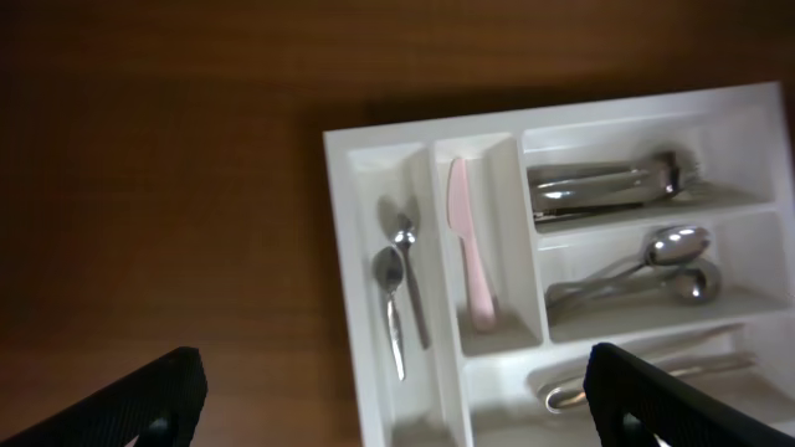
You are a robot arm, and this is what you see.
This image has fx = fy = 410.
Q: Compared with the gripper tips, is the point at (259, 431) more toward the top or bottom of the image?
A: Bottom
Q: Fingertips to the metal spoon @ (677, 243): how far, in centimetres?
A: 41.2
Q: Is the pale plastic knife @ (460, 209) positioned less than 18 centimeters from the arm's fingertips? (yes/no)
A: No
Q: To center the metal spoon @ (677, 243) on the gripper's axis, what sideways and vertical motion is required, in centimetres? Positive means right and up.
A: [27.8, -12.1]
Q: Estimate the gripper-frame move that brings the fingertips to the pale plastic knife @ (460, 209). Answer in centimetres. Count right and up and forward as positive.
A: [6.2, -9.4, 30.4]
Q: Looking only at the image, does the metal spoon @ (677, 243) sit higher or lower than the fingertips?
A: Higher
